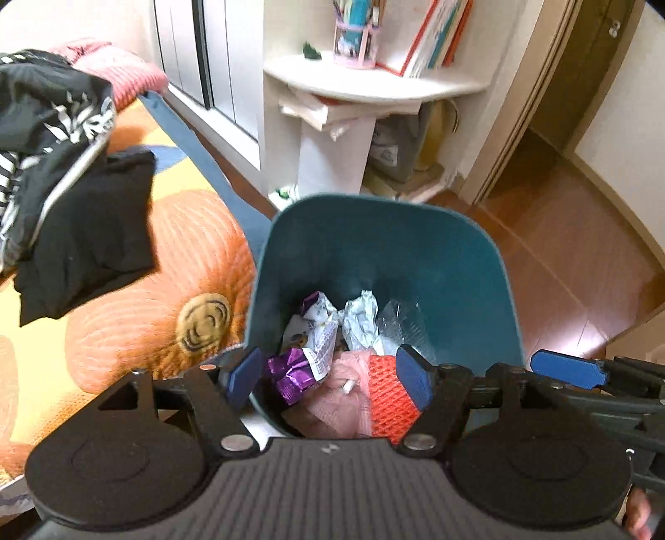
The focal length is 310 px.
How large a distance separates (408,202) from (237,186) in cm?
81.6

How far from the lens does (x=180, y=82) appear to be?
1.101 meters

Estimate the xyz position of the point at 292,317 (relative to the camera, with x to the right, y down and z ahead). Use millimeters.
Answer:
(-51, 53, 426)

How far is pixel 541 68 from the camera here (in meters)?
0.551

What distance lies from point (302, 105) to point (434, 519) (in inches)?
27.82

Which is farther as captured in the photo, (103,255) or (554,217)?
(554,217)

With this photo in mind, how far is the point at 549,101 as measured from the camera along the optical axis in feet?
4.304

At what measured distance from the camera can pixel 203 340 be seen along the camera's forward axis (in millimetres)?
333

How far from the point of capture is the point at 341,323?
41.7cm

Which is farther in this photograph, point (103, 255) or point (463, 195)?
point (463, 195)

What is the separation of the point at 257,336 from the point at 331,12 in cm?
71.2

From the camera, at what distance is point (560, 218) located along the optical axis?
1062 mm

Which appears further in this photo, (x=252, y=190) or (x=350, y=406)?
(x=252, y=190)

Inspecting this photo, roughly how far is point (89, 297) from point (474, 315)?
1.408ft

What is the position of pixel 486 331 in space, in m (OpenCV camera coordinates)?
(0.159, 0.054, 0.285)

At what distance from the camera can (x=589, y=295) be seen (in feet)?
2.833

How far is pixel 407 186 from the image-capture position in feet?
2.973

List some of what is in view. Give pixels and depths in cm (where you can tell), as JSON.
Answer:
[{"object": "teal bin", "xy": [374, 249], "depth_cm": 37.0}, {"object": "orange flower cover", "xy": [146, 332], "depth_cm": 28.5}, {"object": "orange foam net", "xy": [389, 395]}, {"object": "white shelf", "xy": [366, 83], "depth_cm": 53.3}, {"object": "pink foam net", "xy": [349, 411]}, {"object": "purple wrapper", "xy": [291, 374], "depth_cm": 28.0}]
